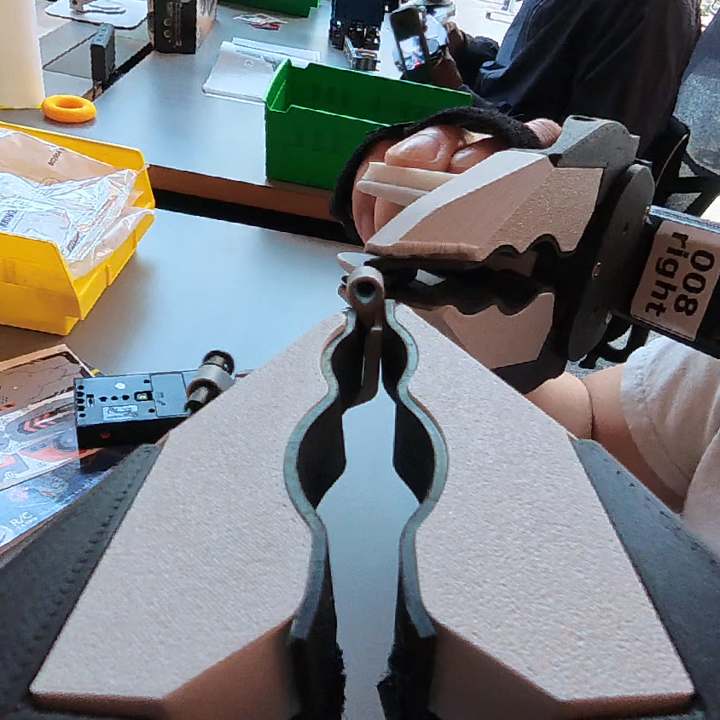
farther from camera: the small grey pin located at (366, 293) or the spot at (717, 109)?
the spot at (717, 109)
Please tell me whether the spot at (84, 229) or the spot at (548, 493) is farther from the camera.
the spot at (84, 229)
Tell me the distance from the viewpoint to the spot at (504, 675). (Unit: millimeters)
65 mm
Estimate the real-world distance between the spot at (84, 229) and the small grey pin located at (366, 293). (Unit: millimeters)
552 mm
